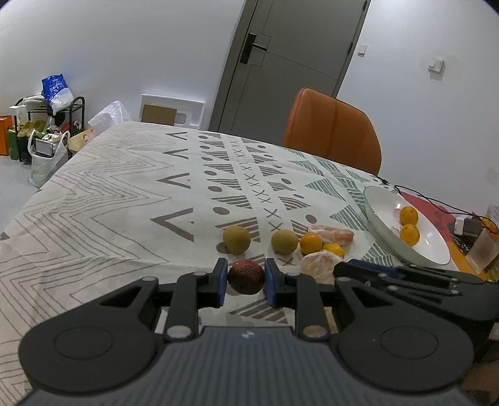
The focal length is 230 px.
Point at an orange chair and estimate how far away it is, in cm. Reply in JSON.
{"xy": [334, 131], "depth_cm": 81.1}
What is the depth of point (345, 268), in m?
0.180
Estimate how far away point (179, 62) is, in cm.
130.1
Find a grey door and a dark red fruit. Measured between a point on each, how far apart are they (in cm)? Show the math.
Grey door: at (290, 59), depth: about 139.8 cm
Dark red fruit: at (245, 276), depth: about 12.6 cm
Difference in the image plane: about 114.4 cm
Depth difference = 139.8 - 12.6 = 127.2 cm
Distance = sqrt(difference in the image plane^2 + depth difference^2) = sqrt(114.4^2 + 127.2^2) = 171.1 cm
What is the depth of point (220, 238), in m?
0.230
